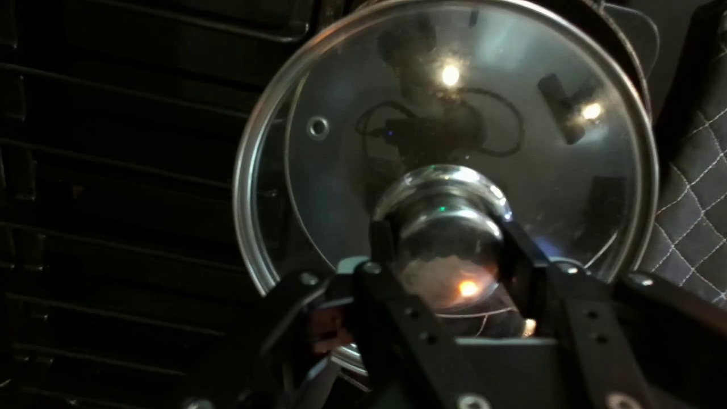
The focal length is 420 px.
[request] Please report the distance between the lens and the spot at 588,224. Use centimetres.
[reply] 19.5cm
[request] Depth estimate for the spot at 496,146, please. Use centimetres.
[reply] 18.2cm
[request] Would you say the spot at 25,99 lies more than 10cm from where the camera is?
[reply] yes
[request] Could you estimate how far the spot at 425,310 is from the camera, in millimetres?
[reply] 97mm
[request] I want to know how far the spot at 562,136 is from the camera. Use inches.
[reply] 7.1in
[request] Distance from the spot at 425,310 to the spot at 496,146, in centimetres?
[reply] 10.7cm
